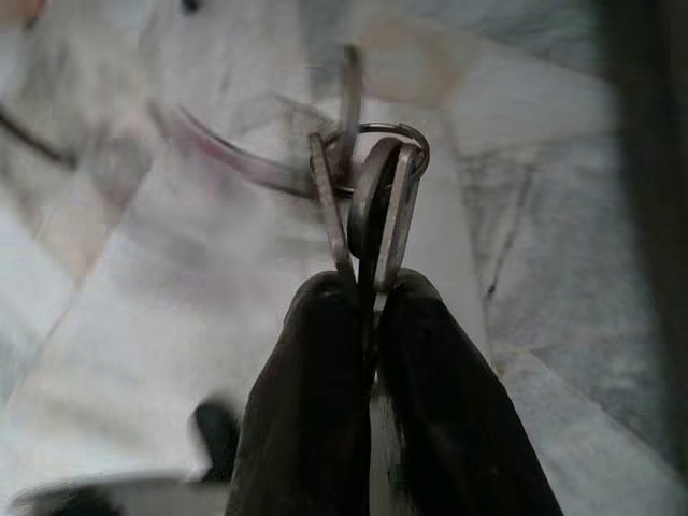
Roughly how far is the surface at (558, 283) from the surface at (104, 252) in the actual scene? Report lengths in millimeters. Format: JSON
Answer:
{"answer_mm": 704}
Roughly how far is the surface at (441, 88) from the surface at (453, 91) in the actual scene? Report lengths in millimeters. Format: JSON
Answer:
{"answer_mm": 18}
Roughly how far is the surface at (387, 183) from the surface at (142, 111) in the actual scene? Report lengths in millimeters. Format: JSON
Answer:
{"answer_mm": 761}
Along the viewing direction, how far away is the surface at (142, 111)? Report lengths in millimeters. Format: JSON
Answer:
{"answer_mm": 722}
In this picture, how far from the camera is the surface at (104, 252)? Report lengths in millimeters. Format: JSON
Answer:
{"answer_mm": 714}
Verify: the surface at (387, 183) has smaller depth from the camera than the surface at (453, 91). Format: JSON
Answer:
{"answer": true}
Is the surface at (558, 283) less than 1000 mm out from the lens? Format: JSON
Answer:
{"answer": true}
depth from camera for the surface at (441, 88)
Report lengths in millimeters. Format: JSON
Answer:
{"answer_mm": 633}
